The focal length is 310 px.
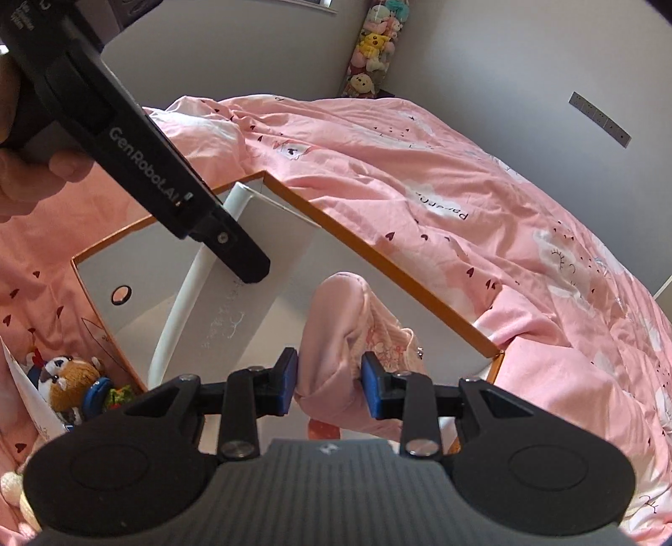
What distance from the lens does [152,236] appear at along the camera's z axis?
246 mm

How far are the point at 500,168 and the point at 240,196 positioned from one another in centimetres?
108.1

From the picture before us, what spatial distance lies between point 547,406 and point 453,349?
108 millimetres

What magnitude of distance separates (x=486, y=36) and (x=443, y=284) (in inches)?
76.78

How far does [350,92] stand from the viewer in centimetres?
189.7

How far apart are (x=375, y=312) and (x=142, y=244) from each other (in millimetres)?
214

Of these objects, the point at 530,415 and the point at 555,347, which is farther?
the point at 555,347

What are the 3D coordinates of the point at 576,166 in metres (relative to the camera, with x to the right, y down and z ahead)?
(1.440, -0.684, 1.329)

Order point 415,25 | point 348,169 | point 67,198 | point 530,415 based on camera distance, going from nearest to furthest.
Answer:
point 530,415
point 67,198
point 348,169
point 415,25

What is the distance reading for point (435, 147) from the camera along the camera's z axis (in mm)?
888

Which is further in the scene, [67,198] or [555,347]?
[555,347]

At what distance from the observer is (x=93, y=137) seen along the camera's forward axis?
65 millimetres

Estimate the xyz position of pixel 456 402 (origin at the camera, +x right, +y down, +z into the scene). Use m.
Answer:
(0.037, 0.035, 0.082)

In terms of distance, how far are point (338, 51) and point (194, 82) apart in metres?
1.035

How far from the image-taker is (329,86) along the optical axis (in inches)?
74.27

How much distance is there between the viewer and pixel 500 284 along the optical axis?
40.8 centimetres

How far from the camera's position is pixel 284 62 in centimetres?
149.8

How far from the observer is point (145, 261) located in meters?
0.256

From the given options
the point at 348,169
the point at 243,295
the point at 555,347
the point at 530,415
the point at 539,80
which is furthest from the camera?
the point at 539,80

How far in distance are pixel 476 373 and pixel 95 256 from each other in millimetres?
345

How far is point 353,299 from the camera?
0.145 m

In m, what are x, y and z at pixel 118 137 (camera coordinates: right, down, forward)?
(-0.062, -0.043, 0.070)
